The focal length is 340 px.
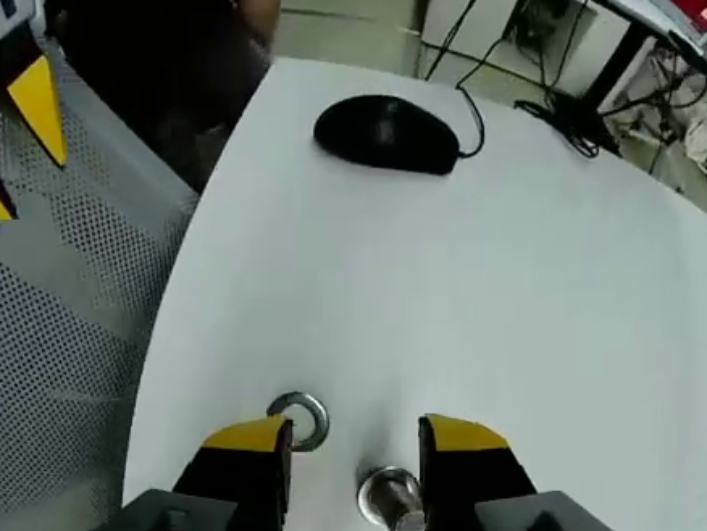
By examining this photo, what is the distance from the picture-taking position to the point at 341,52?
1.521 m

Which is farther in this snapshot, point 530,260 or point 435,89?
point 435,89

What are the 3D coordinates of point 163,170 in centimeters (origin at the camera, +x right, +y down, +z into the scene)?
(-13.1, -6.7, 20.4)

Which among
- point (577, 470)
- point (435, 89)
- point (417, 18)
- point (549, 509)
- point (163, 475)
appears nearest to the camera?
point (549, 509)

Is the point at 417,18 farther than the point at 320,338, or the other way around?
the point at 417,18

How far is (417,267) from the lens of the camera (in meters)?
0.225

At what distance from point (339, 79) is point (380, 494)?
332 millimetres

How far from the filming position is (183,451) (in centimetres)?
16.4

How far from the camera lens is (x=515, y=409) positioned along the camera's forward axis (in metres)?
0.193

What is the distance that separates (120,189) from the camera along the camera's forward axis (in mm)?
178

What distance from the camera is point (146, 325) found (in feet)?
0.705

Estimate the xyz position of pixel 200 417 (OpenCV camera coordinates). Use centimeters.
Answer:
(-9.0, 9.1, 17.4)

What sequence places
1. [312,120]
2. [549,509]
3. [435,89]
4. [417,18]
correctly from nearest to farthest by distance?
[549,509] < [312,120] < [435,89] < [417,18]

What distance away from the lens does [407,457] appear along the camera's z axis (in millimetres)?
177

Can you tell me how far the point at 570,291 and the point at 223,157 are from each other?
295mm

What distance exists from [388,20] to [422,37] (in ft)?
1.142

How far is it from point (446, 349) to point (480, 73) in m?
1.791

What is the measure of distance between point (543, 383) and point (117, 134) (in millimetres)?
324

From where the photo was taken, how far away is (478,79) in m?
1.478

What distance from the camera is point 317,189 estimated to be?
241 millimetres

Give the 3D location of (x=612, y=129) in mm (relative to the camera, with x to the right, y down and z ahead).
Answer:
(1543, -802, 1466)

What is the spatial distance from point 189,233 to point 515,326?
23.7 cm
